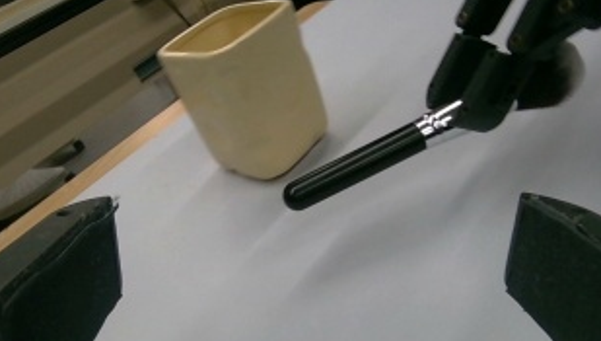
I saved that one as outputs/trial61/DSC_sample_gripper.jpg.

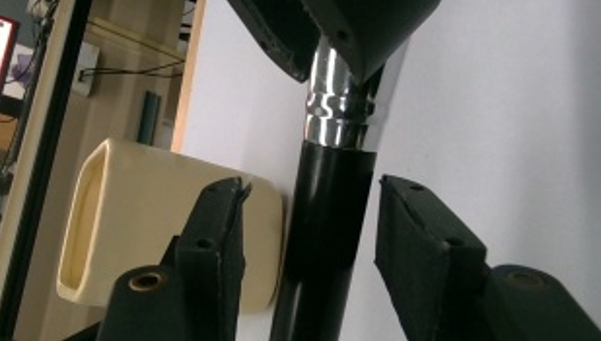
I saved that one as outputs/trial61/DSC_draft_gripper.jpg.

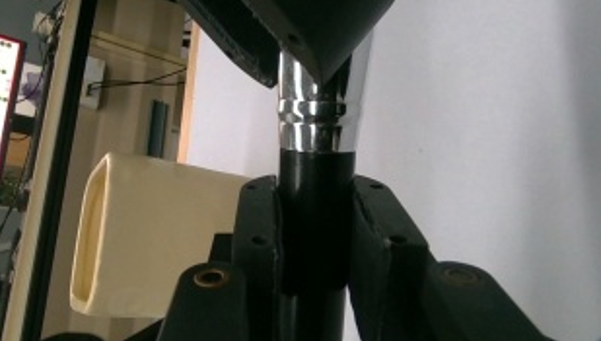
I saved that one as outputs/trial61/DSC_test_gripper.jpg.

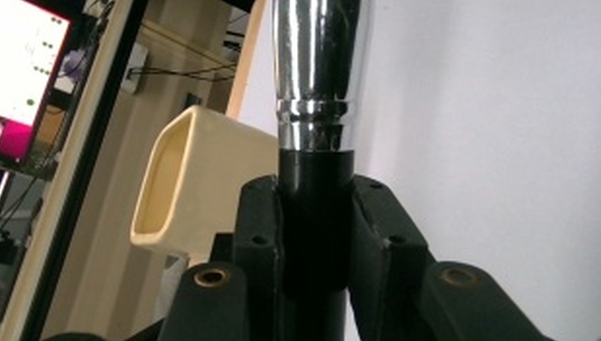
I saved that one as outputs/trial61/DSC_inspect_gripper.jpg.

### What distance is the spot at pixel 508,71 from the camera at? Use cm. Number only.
21.6

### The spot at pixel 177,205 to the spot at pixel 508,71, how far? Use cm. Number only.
17.9

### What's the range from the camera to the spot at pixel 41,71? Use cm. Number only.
155.2

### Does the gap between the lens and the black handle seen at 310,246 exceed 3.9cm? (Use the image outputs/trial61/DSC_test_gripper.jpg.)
Yes

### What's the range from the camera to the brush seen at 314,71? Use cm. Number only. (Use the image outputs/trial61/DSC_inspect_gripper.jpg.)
7.5

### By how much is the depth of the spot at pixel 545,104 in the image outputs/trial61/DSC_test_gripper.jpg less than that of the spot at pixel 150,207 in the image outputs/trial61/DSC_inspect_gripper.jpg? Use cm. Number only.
12.8

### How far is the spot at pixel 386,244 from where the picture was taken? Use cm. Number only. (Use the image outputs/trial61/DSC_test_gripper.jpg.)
7.0

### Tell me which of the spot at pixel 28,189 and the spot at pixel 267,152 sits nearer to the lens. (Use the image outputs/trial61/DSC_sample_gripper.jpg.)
spot at pixel 267,152

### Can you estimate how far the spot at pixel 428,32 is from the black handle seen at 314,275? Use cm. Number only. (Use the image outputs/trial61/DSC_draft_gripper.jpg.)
15.7

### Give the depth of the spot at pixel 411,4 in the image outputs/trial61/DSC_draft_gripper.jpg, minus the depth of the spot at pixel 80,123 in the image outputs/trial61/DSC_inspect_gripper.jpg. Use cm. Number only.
-122.0

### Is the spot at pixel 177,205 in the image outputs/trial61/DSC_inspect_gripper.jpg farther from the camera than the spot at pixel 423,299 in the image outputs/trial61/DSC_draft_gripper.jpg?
Yes

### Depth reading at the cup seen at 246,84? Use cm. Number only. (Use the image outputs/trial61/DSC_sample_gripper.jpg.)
27.5

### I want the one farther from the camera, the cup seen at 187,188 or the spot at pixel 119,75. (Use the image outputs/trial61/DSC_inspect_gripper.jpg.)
spot at pixel 119,75

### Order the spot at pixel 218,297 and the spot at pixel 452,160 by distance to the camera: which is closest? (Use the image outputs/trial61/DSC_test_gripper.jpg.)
spot at pixel 218,297

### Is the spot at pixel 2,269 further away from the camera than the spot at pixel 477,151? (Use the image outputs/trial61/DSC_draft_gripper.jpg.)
Yes

